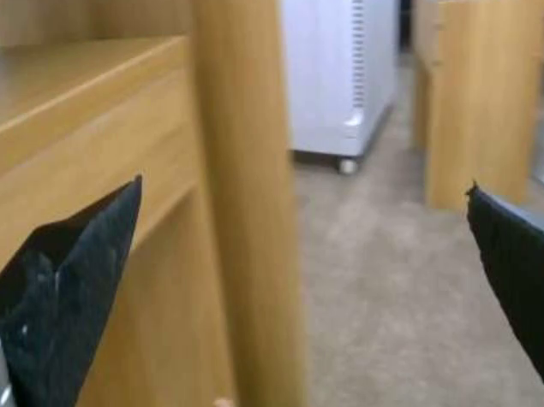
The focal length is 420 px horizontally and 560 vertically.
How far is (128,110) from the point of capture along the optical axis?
1.036 feet

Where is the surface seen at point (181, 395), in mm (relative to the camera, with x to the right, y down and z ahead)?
(-111, 175, 505)

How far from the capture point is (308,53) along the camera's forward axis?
1168mm

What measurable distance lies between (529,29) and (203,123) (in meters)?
0.800

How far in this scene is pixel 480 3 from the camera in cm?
90.2

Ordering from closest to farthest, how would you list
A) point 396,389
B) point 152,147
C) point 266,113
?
1. point 152,147
2. point 266,113
3. point 396,389

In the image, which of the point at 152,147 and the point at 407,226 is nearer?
the point at 152,147

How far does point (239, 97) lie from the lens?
450 millimetres

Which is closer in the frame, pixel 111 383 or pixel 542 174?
pixel 111 383

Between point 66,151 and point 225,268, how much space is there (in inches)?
11.40

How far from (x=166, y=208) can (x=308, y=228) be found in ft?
2.479

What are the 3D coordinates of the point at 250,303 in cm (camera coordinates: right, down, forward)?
(-2.8, 9.7, 53.9)

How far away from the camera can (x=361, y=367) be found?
72.8 cm

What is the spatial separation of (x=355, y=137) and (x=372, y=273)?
39.2 centimetres

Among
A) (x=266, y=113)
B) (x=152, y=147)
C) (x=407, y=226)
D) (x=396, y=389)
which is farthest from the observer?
(x=407, y=226)

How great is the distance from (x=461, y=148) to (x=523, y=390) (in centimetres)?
49.9

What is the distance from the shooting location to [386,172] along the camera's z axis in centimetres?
125.8

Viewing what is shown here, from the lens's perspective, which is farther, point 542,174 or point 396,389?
point 542,174

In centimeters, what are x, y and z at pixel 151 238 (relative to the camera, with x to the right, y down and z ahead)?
(-12.5, 2.7, 43.1)

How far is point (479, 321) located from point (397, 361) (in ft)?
0.557

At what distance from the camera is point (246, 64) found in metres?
0.435

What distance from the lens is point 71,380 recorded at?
0.087 meters

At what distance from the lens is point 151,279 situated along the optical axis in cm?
45.4
